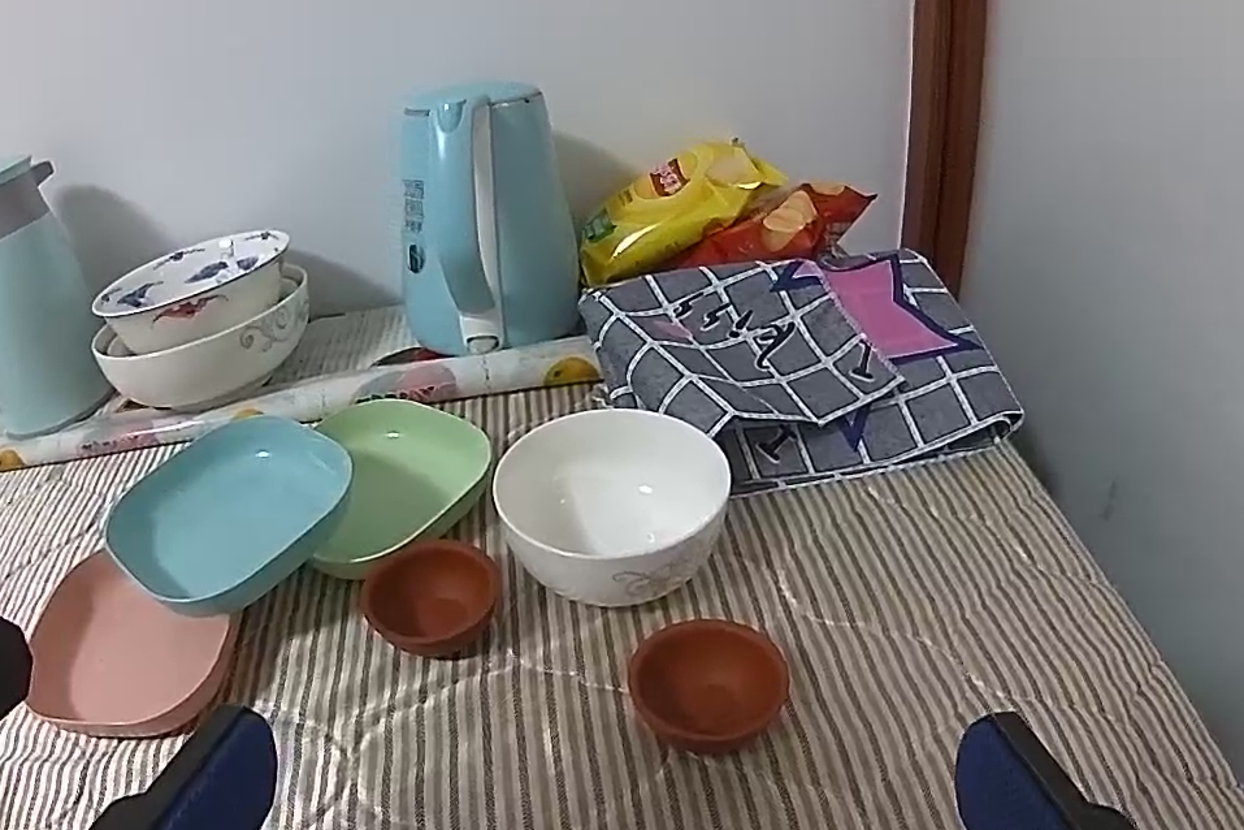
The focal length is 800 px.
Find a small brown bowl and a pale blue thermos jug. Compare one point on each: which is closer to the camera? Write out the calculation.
Small brown bowl: pixel (705, 682), depth ~ 37.0 cm
Pale blue thermos jug: pixel (26, 294), depth ~ 52.4 cm
Depths: 37.0 < 52.4
Closer: small brown bowl
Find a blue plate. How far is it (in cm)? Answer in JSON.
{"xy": [221, 523], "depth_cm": 43.2}
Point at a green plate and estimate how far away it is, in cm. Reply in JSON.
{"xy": [423, 465], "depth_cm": 51.8}
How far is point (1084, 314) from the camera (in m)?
0.555
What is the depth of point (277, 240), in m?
0.626
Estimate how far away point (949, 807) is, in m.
0.314
